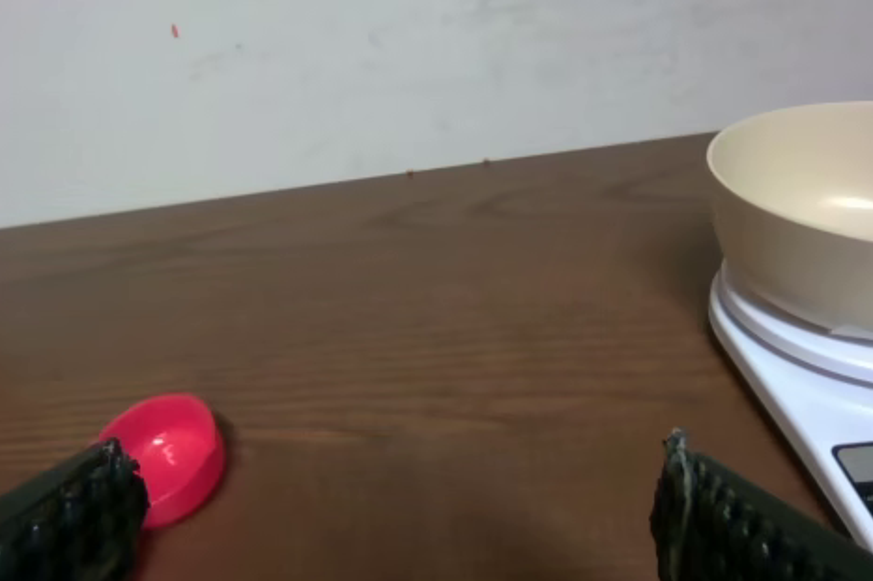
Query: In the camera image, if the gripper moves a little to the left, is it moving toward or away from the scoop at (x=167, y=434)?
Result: toward
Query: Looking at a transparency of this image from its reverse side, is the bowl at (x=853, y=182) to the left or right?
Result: left
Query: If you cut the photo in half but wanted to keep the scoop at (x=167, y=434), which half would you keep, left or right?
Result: left
